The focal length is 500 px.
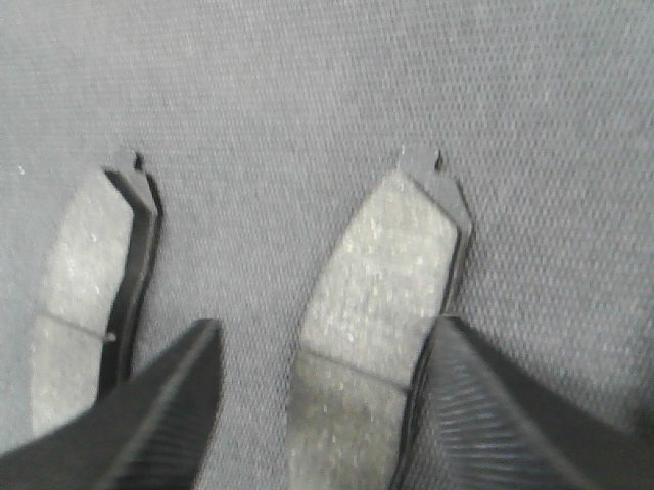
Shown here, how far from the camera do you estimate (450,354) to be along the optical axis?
0.11 metres

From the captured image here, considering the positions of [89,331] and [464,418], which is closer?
[464,418]

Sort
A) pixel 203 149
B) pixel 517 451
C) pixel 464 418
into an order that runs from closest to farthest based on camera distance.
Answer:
pixel 517 451 → pixel 464 418 → pixel 203 149

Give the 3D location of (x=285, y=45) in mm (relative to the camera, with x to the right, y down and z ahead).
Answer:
(-12, -58, 160)

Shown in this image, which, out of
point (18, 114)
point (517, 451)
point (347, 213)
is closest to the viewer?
point (517, 451)

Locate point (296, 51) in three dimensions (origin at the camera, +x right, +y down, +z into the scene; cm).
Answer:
(-0.9, -5.6, 15.9)

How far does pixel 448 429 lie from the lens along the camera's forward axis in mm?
106

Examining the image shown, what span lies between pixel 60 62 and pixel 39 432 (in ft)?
0.45

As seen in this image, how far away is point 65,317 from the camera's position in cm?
17.5

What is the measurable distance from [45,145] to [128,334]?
0.280ft

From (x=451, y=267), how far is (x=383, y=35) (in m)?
0.07

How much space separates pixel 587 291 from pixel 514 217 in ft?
0.08

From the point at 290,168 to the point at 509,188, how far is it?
65 millimetres

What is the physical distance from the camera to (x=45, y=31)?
0.20 m

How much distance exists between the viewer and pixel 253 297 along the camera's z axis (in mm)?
164

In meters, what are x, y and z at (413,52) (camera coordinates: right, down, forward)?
(0.025, -0.050, 0.144)

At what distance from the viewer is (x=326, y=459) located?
0.13 meters

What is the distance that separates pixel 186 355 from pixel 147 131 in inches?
4.31

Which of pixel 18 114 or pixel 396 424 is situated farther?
pixel 18 114

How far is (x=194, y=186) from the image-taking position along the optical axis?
17.3 cm

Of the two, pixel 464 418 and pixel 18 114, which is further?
pixel 18 114

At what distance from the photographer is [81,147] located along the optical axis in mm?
193

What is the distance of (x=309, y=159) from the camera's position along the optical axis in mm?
157
